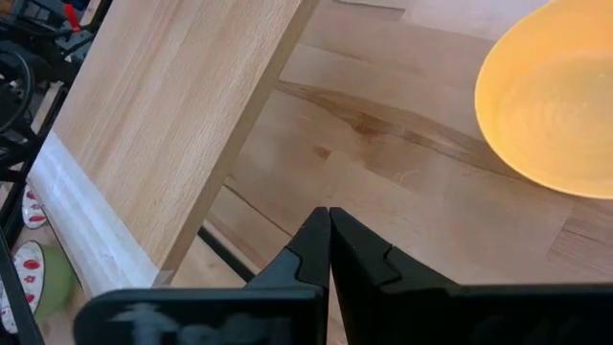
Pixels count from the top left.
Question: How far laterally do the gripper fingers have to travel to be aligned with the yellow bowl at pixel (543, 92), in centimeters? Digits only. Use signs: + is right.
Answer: 14.9

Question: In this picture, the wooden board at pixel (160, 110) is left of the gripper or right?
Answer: left

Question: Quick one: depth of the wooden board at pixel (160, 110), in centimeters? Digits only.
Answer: 18.5

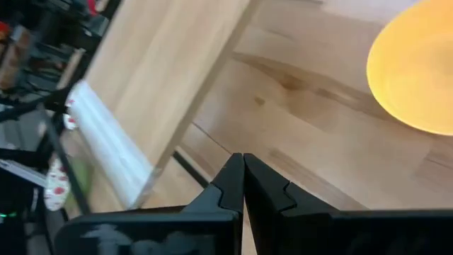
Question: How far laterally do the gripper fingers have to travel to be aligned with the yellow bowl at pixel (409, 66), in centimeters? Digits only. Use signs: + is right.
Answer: 16.5

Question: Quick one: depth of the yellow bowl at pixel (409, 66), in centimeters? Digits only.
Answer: 21.8

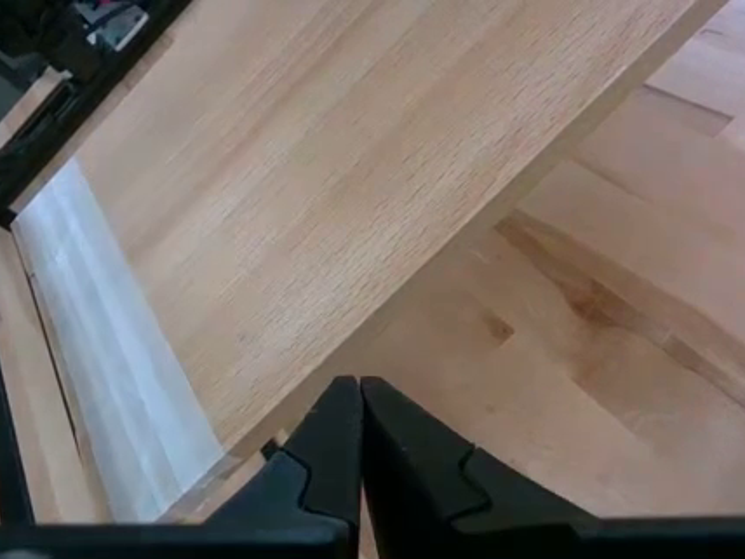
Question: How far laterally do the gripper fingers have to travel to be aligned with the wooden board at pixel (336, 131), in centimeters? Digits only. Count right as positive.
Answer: -0.4

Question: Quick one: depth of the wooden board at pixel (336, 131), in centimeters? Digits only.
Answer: 19.4

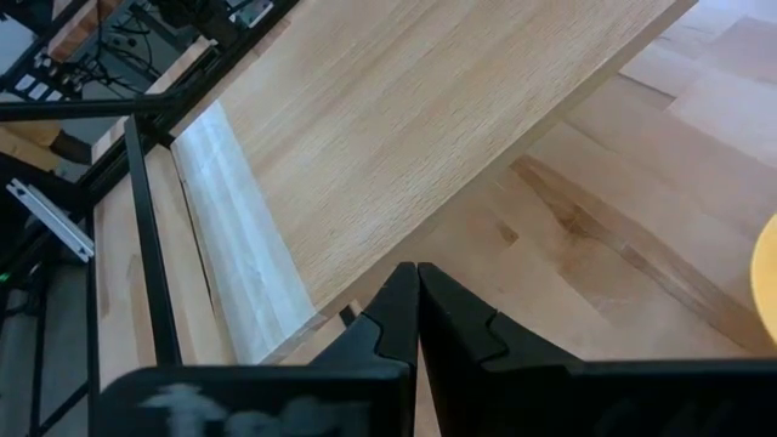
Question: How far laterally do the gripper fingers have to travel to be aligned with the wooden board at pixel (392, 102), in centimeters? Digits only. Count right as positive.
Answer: -0.8

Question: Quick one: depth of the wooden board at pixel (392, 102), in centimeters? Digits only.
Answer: 19.5

